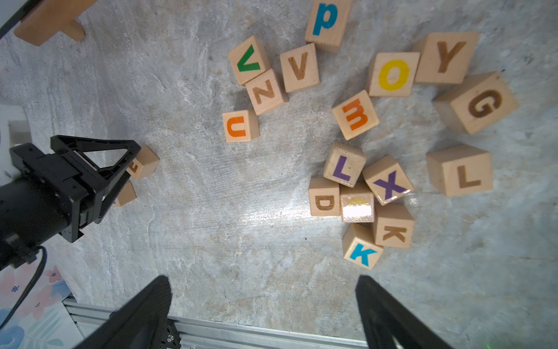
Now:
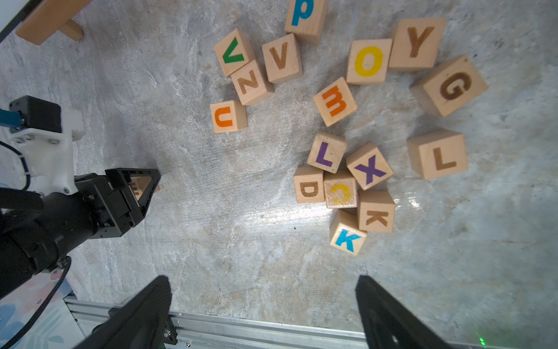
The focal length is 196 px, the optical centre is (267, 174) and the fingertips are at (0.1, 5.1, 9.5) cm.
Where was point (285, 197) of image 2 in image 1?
[297, 208]
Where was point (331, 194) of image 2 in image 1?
[348, 208]
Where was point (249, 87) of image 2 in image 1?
[265, 97]
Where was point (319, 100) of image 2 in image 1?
[339, 113]
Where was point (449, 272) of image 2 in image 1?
[463, 286]
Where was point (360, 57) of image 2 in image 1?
[385, 70]
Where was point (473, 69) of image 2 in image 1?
[505, 87]
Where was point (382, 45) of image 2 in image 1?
[409, 59]
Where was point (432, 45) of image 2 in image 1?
[463, 61]
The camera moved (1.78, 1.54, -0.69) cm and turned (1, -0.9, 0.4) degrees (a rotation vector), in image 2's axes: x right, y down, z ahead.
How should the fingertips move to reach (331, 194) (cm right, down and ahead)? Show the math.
In image 1: (348, 208)
Lens distortion: small
Without the rotation = (348, 208) rotated by (-1, 0.9, -0.4) degrees = (352, 211)
Shift in x = 352 − 331 = 21 px
Pixels from centre = 352 − 267 = 85 px
Depth = (focal length × move right − pixels from centre × move ahead) ÷ shift = (196 × 1.78 − 85 × (-0.69)) ÷ 21 = (348.88 − (-58.65)) ÷ 21 = 407.53 ÷ 21 = 19.4 cm
Right of the camera ≈ 6.4 cm
Down from the camera ≈ 1.8 cm
Offset = (right, down, depth) − fingertips = (6.4, 1.8, 19.4) − (0.1, 5.1, 9.5) = (6.3, -3.3, 9.9) cm
Between the fingers? no
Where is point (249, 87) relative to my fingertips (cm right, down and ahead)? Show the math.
In image 1: (265, 97)
Lens distortion: small
Without the rotation = (265, 97) rotated by (-1, 0.9, -0.4) degrees = (268, 101)
Shift in x = 268 − 249 = 19 px
Pixels from centre = 268 − 267 = 1 px
Depth = (focal length × move right − pixels from centre × move ahead) ÷ shift = (196 × 1.78 − 1 × (-0.69)) ÷ 19 = (348.88 − (-0.69)) ÷ 19 = 349.57 ÷ 19 = 18.4 cm
Right of the camera ≈ -1.6 cm
Down from the camera ≈ -7.6 cm
Offset = (right, down, depth) − fingertips = (-1.6, -7.6, 18.4) − (0.1, 5.1, 9.5) = (-1.7, -12.7, 8.9) cm
Between the fingers? no
